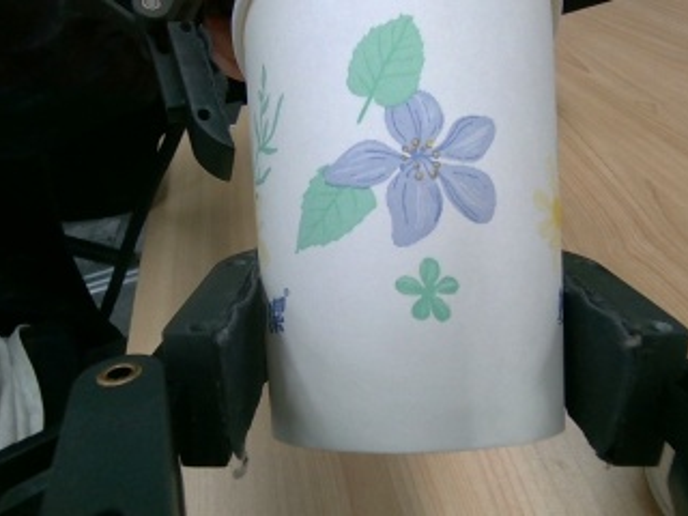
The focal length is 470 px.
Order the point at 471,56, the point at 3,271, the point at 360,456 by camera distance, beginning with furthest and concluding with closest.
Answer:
the point at 3,271, the point at 360,456, the point at 471,56

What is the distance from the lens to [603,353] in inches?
2.79

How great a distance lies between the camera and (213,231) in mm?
358

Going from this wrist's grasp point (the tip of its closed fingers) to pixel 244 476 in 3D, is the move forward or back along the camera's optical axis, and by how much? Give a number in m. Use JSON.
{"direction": "forward", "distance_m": 0.110}

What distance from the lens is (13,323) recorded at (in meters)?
0.346

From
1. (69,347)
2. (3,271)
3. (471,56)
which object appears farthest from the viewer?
(3,271)

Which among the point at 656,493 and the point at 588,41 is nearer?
the point at 656,493

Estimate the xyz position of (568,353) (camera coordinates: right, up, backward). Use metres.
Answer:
(0.040, -0.017, -0.082)

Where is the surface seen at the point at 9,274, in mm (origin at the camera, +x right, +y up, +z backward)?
(-294, -14, -422)

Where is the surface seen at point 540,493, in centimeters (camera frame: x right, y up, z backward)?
(8.1, -9.7, -18.8)

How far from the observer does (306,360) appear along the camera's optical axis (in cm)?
7.7

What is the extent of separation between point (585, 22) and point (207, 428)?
0.557 meters

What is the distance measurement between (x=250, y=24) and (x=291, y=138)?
24mm

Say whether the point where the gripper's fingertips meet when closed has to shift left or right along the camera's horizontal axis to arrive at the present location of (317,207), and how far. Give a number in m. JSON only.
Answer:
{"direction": "left", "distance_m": 0.018}

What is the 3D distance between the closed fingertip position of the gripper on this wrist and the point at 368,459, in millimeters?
134

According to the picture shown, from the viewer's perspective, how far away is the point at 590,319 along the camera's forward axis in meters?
0.075

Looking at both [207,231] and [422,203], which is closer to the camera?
[422,203]

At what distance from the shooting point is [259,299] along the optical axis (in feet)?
0.273

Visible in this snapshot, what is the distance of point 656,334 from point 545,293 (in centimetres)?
1.7

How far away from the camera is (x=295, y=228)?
77mm

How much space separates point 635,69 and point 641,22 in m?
0.100

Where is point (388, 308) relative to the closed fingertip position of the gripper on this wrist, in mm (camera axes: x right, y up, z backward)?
(-7, -1, 41)

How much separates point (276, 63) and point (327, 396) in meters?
0.055

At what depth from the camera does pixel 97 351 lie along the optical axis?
1.214 ft

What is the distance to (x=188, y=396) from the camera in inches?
2.68
